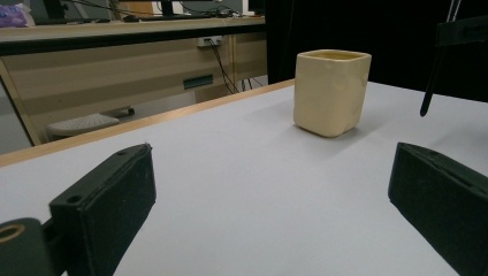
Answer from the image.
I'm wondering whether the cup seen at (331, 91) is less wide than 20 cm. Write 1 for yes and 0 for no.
1

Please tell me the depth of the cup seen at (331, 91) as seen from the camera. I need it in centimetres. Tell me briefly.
Approximately 32.3 cm.

